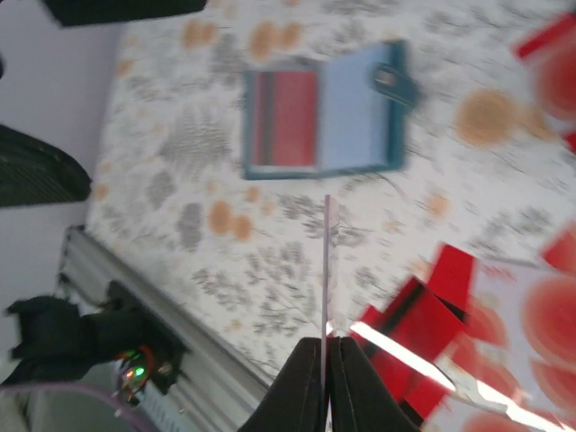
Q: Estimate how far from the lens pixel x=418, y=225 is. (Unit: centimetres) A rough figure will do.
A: About 28 centimetres from the camera.
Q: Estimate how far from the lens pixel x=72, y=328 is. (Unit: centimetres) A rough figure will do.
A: 45 centimetres.
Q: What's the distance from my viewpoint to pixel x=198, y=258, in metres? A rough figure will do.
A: Around 0.46 metres.
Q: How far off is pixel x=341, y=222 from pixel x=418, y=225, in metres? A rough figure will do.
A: It comes to 0.07 metres.
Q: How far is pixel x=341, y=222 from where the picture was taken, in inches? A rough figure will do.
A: 13 inches from the camera.
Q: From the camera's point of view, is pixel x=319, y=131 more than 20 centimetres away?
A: yes
